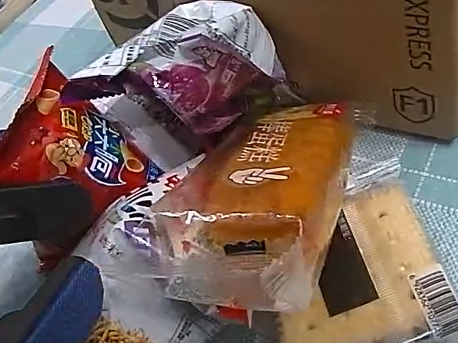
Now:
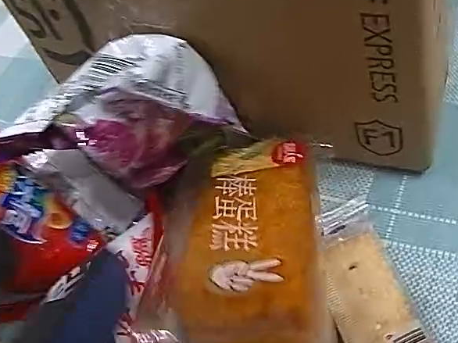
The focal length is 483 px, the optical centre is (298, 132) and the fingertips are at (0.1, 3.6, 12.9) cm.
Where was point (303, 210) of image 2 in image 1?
[331, 145]
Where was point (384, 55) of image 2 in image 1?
[422, 24]
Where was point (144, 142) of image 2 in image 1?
[211, 89]
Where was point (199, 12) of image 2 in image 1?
out of view
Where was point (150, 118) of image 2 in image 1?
[220, 67]
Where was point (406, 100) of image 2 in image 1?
[439, 69]
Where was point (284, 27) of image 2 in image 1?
out of view
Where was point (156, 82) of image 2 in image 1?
[228, 36]
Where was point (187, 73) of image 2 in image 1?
[252, 34]
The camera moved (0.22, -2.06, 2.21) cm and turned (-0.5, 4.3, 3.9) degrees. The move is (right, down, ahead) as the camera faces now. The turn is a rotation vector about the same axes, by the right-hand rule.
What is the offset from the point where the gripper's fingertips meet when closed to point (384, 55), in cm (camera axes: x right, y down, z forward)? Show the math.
In image 1: (422, 24)
Lens distortion: small
Corrected for the turn = (422, 24) rotated by (0.5, -4.3, -3.9) degrees = (377, 14)
Shift in y = 14 - 55 = -41 px
Pixels from centre = 14 - 132 = -118 px
Depth = (focal length * move down - pixels from centre * move ahead) / shift = (483 * (-2.06) - (-118) * 2.21) / (-41) = (-994.98 - (-260.78)) / (-41) = -734.2 / (-41) = 17.9 cm
Right of the camera = (x - centre x) * depth / focal length = (384 - 298) * 17.9 / 483 = 3.2 cm
Down from the camera = (y - centre y) * depth / focal length = (55 - 132) * 17.9 / 483 = -2.9 cm
Offset = (right, down, depth) - fingertips = (3.2, -2.9, 17.9) - (0.1, 3.6, 12.9) = (3.1, -6.5, 5.0) cm
Would closing now pinch that exact spot? no
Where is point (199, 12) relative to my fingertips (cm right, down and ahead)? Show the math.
In image 1: out of view, so can't triangulate
Depth: about 18.7 cm
Right of the camera: about -4.0 cm
Down from the camera: about -4.8 cm
Offset = (right, down, depth) - fingertips = (-4.0, -4.8, 18.7) - (0.1, 3.6, 12.9) = (-4.1, -8.4, 5.8) cm
Would closing now pinch that exact spot? no
